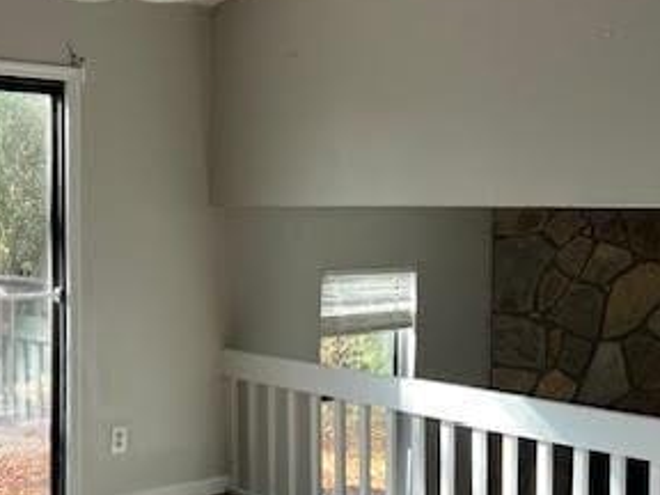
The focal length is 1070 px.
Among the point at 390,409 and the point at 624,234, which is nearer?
the point at 390,409

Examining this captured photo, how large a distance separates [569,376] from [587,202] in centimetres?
317

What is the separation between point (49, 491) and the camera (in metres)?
4.68

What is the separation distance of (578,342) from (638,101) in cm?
327

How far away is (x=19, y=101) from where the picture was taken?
4545 mm

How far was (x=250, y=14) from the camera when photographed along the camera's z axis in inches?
198

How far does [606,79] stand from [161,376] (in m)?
2.43

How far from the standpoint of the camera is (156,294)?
16.5 feet

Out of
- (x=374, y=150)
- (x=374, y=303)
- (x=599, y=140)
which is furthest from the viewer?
(x=374, y=303)

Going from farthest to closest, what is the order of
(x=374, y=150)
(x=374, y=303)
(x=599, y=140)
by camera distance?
(x=374, y=303) → (x=374, y=150) → (x=599, y=140)

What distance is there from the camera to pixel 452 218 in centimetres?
672

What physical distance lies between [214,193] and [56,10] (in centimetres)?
116

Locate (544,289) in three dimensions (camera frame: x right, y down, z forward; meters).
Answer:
(1.30, 0.27, 6.90)

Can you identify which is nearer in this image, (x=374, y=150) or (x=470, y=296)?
(x=374, y=150)

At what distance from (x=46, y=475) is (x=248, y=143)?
70.6 inches

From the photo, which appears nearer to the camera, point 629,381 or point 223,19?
point 223,19

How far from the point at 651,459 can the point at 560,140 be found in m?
1.12

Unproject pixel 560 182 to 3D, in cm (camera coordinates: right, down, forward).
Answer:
(78, -22, 388)

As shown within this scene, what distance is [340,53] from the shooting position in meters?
4.61

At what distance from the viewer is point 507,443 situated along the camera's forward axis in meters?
4.16

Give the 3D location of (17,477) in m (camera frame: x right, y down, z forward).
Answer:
(-1.39, 1.02, 4.59)

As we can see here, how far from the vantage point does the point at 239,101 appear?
201 inches

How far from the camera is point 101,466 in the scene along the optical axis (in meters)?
4.83
